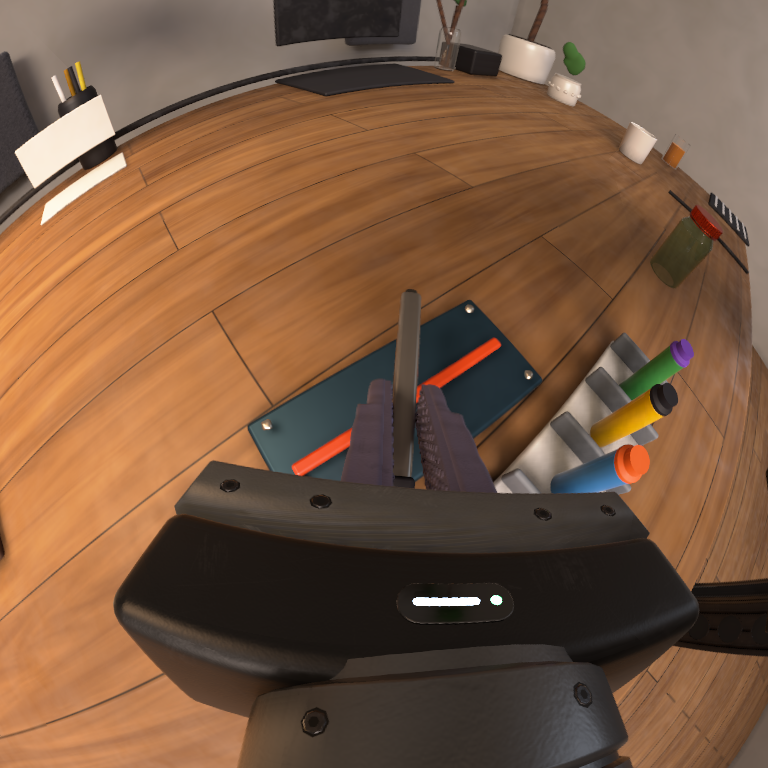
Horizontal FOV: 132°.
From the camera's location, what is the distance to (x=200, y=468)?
21.7 cm

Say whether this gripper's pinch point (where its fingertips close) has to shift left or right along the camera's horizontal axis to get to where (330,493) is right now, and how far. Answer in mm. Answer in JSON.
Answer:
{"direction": "left", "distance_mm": 23}

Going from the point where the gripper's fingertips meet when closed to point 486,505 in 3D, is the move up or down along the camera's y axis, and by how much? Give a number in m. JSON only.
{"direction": "down", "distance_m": 0.018}

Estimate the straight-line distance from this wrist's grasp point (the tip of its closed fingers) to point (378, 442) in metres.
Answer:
0.073

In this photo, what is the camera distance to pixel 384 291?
29.8cm

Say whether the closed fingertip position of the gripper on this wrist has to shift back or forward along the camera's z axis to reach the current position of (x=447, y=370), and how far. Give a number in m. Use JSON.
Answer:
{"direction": "forward", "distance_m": 0.062}

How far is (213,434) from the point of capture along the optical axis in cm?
22.9

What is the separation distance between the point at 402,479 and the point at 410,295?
0.395 ft

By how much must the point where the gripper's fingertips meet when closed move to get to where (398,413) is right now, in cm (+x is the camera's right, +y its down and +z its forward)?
(-0.3, 0.6, -0.5)

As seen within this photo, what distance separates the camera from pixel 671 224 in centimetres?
47.0

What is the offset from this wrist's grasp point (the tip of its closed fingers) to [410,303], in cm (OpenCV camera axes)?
(0.6, -6.3, 2.9)

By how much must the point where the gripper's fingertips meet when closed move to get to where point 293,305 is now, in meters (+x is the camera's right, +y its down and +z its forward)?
(-0.092, -0.080, 0.100)

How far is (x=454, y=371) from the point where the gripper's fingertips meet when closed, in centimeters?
7.8

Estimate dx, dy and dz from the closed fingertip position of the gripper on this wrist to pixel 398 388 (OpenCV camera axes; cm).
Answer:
(-0.3, -0.8, 0.2)

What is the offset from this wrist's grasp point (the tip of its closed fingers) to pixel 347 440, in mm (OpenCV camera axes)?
(-35, 28, 34)

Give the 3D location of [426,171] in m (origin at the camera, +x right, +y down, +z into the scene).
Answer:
(0.061, -0.303, 0.406)

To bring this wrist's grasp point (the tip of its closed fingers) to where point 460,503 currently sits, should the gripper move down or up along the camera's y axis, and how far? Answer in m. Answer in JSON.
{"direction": "down", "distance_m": 0.017}

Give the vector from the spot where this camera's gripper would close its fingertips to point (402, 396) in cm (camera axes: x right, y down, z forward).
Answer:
(-0.1, -0.3, 0.0)
